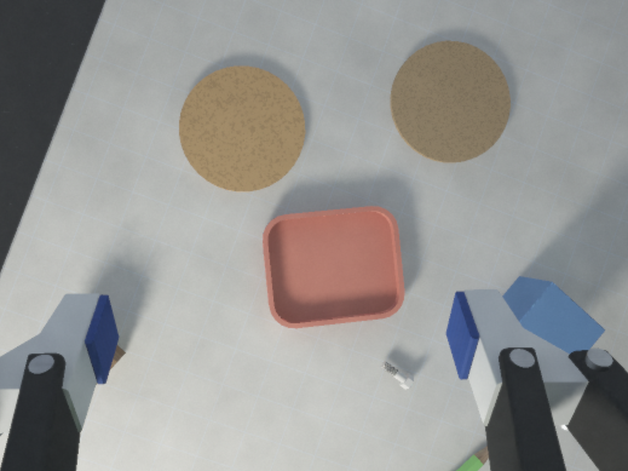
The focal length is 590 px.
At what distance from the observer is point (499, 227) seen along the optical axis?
0.444 meters

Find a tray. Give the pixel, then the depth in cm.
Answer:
(333,266), 42.7 cm

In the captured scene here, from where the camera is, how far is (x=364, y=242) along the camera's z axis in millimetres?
429

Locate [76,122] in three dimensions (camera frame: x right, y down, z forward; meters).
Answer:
(-0.166, -0.079, 0.408)

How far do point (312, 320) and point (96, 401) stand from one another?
0.161 m

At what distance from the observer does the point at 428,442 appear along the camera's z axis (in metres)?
0.439

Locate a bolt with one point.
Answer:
(399, 375)

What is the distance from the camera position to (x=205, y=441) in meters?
0.420

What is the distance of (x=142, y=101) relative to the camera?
1.354 ft

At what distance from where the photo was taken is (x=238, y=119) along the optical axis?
41.7cm

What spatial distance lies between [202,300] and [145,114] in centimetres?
13.8

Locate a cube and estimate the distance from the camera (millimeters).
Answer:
[552, 315], 398 millimeters

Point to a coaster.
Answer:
(242, 128)

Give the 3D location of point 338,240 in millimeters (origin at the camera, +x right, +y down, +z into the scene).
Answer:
(17, 3, 427)

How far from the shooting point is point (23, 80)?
121.8 cm

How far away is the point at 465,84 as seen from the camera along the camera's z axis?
43.6 cm
